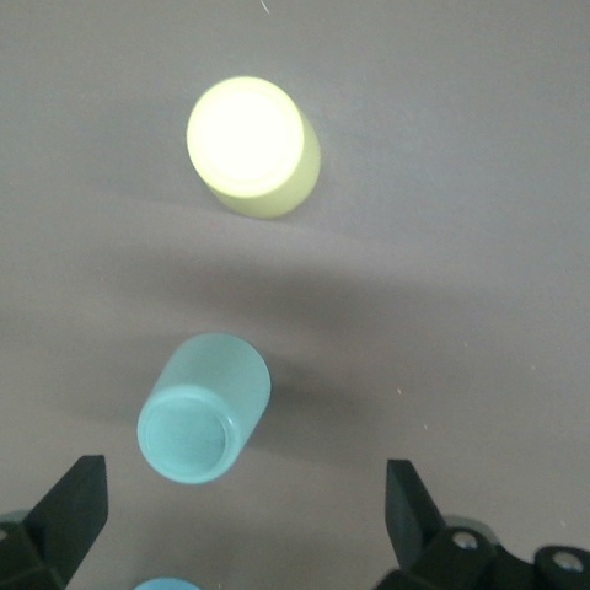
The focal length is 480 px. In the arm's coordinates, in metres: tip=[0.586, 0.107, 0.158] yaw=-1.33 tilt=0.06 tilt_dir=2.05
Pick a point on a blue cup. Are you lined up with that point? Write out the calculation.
Blue cup: at (203, 408)
Spot straight below the gripper: (277, 353)
Error right in the image ≈ -0.034 m
Error up in the image ≈ -0.009 m
Image right, in the arm's axes = (cos(yaw), sin(yaw)) = (cos(-1.33), sin(-1.33)) = (0.238, -0.971)
Image up, in the arm's axes = (-sin(yaw), cos(yaw)) = (0.971, 0.238)
Move = error right × image right + error up × image up = -0.034 × (0.238, -0.971) + (-0.009) × (0.971, 0.238) = (-0.017, 0.031) m
New position = tip + move = (0.586, 0.107) + (-0.017, 0.031) = (0.569, 0.138) m
Length of the move = √((-0.017)² + 0.031²) = 0.035 m
Lined up (within 0.02 m)? 0.035 ≥ 0.02, so no
